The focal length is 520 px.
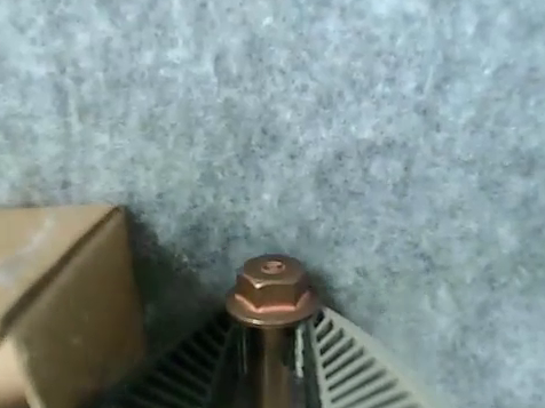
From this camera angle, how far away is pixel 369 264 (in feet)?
0.386

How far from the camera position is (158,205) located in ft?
0.378

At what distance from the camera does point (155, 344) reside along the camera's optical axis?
0.426 ft

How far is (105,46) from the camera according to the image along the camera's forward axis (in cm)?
10.3

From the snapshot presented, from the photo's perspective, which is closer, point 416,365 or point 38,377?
point 38,377

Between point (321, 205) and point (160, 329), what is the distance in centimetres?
5.2

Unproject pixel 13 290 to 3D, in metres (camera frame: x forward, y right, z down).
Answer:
(0.081, -0.040, 0.014)

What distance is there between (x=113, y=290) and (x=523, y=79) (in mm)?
93

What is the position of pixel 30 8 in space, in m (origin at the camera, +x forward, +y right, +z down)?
(0.101, -0.046, -0.037)

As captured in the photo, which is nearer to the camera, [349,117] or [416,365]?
[349,117]

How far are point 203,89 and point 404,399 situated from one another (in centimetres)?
7.0

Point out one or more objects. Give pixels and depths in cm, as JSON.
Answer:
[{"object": "copper bolt", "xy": [271, 290], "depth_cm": 10.7}, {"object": "cardboard box", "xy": [33, 289], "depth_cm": 8.3}]

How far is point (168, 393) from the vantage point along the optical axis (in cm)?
9.2

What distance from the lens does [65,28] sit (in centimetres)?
10.2

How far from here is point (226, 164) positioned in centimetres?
11.1

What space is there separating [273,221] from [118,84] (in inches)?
1.68

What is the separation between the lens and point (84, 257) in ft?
0.321
